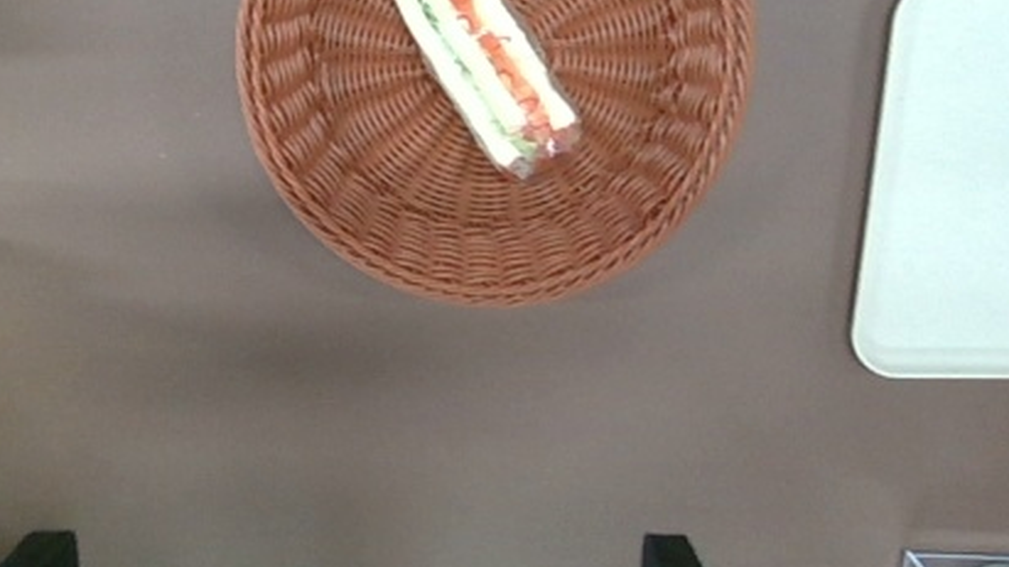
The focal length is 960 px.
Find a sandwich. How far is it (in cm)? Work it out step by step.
Position in the image: (487, 60)
Endpoints: (441, 83), (523, 30)
Apparent span = sqrt((523 - 441)**2 + (83 - 30)**2) = 98 px
Real span ~ 5.1 cm
Distance from the camera = focal length * real span / apparent span = 960 * 5.1 / 98 = 50.0 cm
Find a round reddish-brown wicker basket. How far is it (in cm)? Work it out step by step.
Position in the image: (310, 133)
Endpoints: (239, 44), (752, 44)
Apparent span = 752 - 239 = 513 px
Real span ~ 28.9 cm
Distance from the camera = focal length * real span / apparent span = 960 * 28.9 / 513 = 54.1 cm
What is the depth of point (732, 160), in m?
0.605
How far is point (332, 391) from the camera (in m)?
0.658
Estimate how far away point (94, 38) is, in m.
0.595
